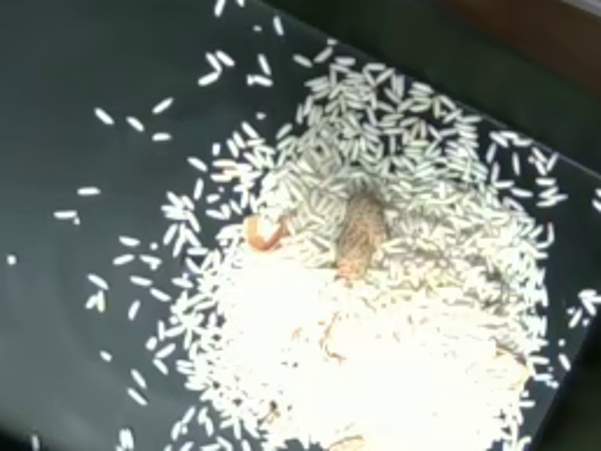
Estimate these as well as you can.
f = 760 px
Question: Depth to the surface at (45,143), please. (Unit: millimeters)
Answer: roughly 240 millimeters

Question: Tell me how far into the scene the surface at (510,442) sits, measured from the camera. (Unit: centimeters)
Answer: roughly 24.0 centimeters

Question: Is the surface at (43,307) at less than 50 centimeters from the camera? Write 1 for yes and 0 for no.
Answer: 1

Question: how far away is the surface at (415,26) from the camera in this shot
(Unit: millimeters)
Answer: roughly 219 millimeters

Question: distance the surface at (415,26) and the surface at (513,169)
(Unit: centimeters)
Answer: roughly 5.6 centimeters

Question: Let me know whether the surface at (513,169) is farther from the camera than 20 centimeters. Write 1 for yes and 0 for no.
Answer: 1

